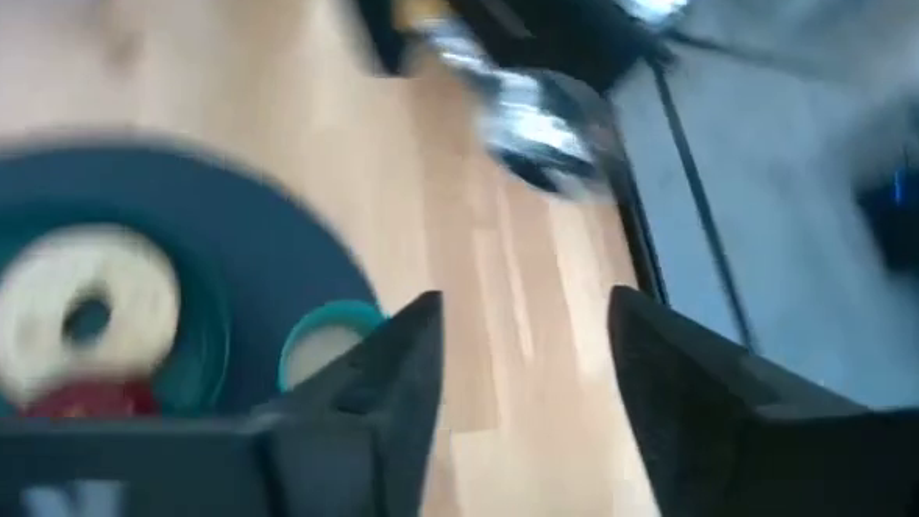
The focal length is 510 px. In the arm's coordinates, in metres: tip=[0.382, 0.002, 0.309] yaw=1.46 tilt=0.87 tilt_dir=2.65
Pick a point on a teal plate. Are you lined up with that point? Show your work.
Teal plate: pixel (188, 378)
Where the gripper would land, going straight down: (313, 423)
Error right in the image ≈ -0.088 m
Error up in the image ≈ 0.024 m
Image right, in the arm's axes = (cos(yaw), sin(yaw)) = (cos(1.46), sin(1.46)) = (0.111, 0.994)
Image up, in the arm's axes = (-sin(yaw), cos(yaw)) = (-0.994, 0.111)
Move = error right × image right + error up × image up = -0.088 × (0.111, 0.994) + 0.024 × (-0.994, 0.111) = (-0.034, -0.085) m
Goal = tip + move = (0.382, 0.002) + (-0.034, -0.085) = (0.348, -0.083) m
Length of the move = √((-0.034)² + (-0.085)²) = 0.092 m
Lined up (within 0.02 m)? 0.092 ≥ 0.02, so no
